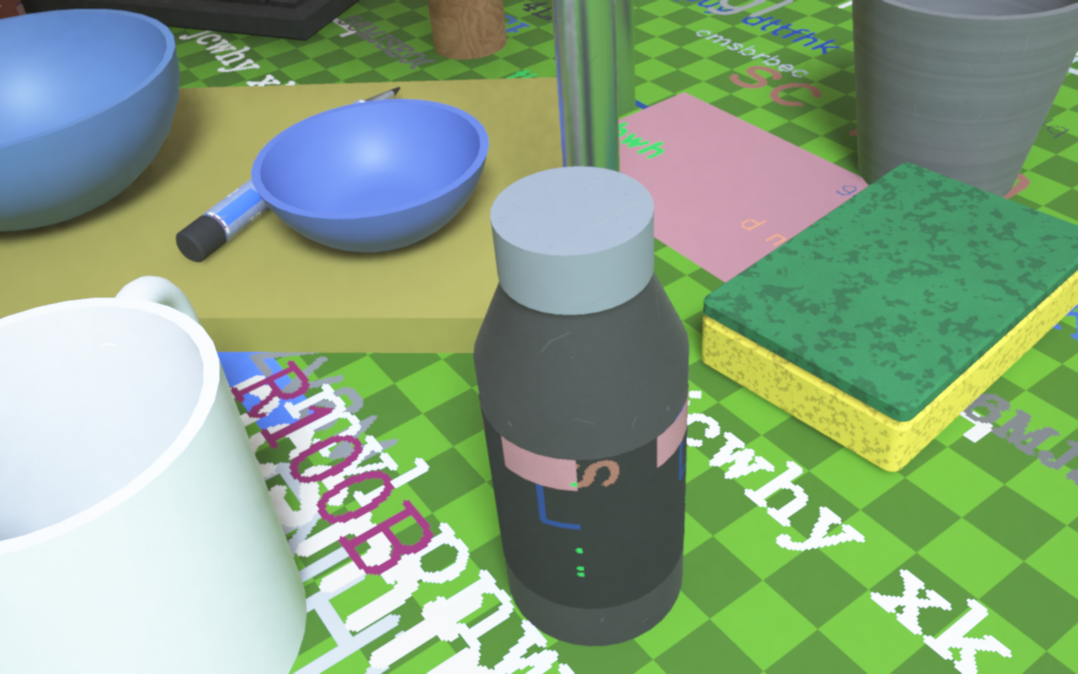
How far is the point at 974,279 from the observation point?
287mm

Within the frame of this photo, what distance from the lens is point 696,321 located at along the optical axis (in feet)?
1.06

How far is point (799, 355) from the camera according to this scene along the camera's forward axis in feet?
0.88

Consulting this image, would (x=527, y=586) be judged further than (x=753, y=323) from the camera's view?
No

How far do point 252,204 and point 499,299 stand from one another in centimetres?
19.4

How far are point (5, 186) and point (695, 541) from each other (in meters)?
0.25

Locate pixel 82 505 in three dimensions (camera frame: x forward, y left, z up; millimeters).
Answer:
(251, 116, -43)

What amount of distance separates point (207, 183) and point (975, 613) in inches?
12.03

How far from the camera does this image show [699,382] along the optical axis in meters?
0.30

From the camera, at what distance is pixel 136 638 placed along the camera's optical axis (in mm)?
190

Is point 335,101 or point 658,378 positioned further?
point 335,101

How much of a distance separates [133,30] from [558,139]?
178mm

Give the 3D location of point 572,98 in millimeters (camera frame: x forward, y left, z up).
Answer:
(250, -8, 60)

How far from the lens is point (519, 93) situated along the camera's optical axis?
426 millimetres

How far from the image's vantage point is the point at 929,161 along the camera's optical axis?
34.7 centimetres

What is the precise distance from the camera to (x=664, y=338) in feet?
0.62

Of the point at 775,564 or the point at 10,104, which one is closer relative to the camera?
the point at 775,564
